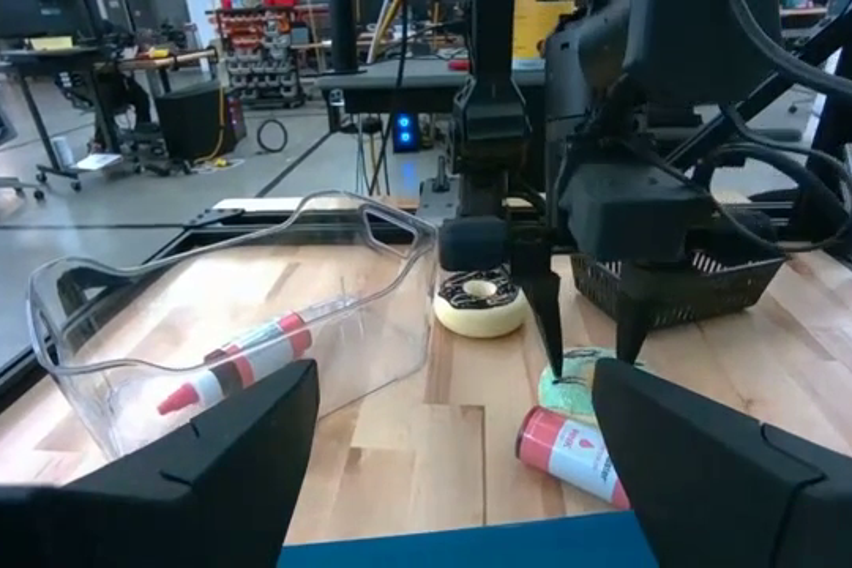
From the spot where the gripper fingertips meet, where is the white label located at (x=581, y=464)? I want three numbers in millimeters, along the camera axes x right, y down, z forward.

83, 77, 168

